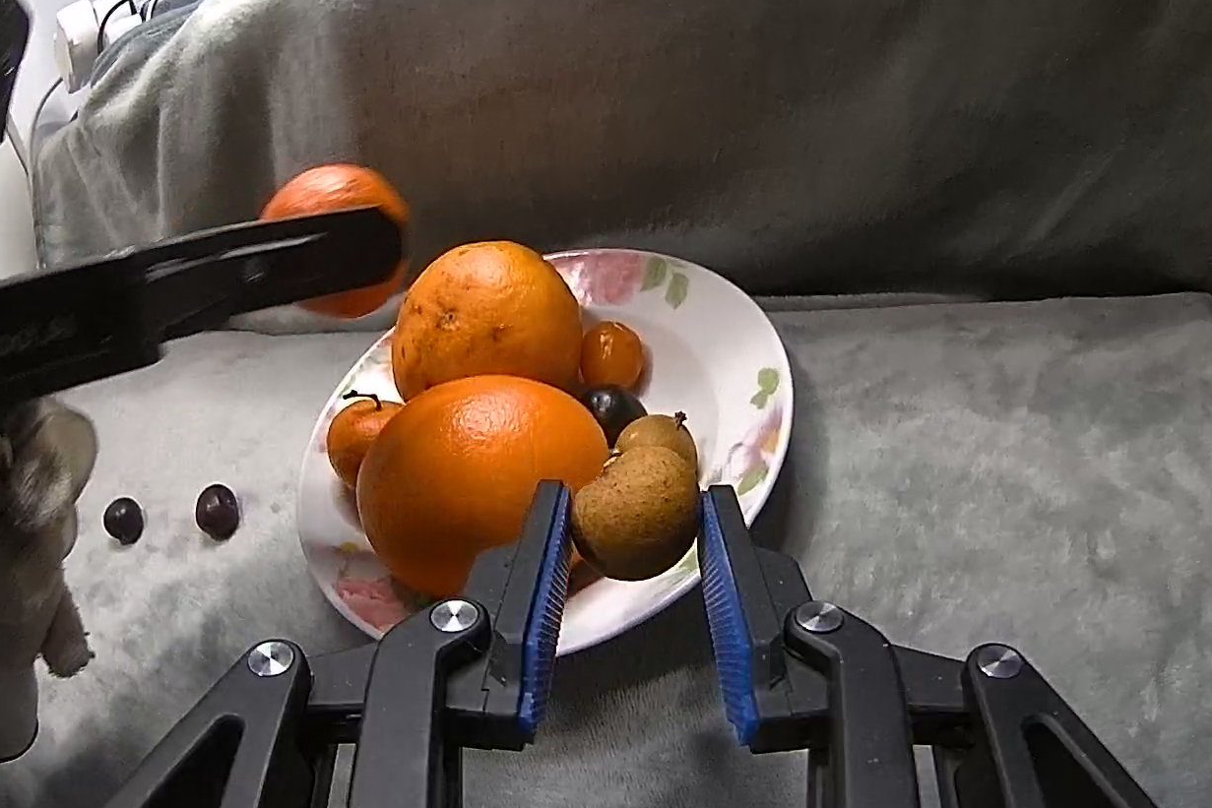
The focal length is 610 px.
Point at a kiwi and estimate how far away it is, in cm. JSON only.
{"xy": [636, 519], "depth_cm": 10.8}
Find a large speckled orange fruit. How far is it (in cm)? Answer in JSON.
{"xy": [451, 474], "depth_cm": 14.3}
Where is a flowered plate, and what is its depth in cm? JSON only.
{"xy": [719, 359], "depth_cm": 21.1}
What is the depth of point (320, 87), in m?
0.224
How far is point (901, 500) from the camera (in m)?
0.173
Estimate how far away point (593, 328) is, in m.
0.229
